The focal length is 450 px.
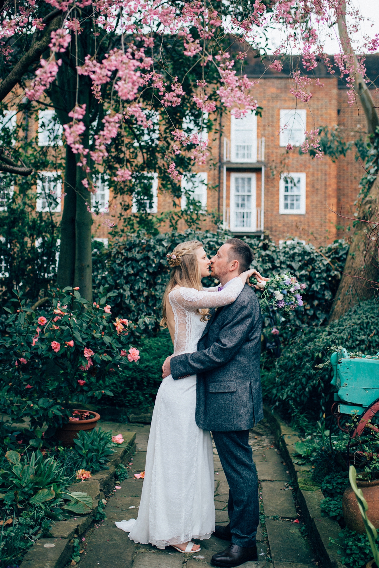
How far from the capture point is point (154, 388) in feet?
18.9

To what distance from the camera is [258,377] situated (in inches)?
112

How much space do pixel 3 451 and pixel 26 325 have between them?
990 millimetres

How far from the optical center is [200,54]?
10.5 feet

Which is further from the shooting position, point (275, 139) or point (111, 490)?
point (275, 139)

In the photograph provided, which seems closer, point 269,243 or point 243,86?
point 243,86

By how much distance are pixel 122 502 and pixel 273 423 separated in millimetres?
2478

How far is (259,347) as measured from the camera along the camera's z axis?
2.83 meters

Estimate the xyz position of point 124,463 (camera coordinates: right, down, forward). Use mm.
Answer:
(-620, 1721, 4281)

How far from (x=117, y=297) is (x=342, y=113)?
15415 mm

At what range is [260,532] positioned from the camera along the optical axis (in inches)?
124

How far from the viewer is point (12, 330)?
3.61 m

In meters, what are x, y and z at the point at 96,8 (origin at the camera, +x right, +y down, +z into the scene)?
(-0.65, -1.94, 3.13)

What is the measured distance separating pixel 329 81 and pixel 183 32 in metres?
17.4

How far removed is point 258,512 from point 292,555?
1.24 ft

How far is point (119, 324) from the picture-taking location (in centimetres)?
393

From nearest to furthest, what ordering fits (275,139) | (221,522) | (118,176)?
(118,176) < (221,522) < (275,139)

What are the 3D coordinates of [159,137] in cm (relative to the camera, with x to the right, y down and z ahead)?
(-47, -228, 693)

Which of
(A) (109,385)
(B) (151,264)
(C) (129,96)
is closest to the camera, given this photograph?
(C) (129,96)

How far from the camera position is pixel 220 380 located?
8.98 ft

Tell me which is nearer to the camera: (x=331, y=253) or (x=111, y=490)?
(x=111, y=490)

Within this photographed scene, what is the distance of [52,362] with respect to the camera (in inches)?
185

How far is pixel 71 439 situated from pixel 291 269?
185 inches
